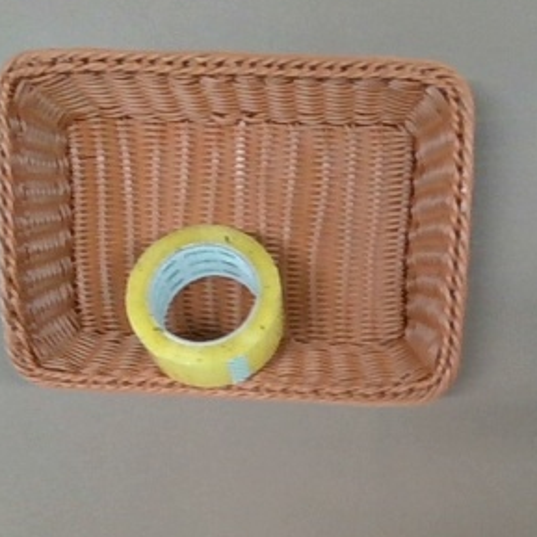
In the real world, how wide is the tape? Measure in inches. Roughly 4.4 inches.
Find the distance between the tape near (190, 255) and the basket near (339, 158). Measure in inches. I get 5.5 inches.
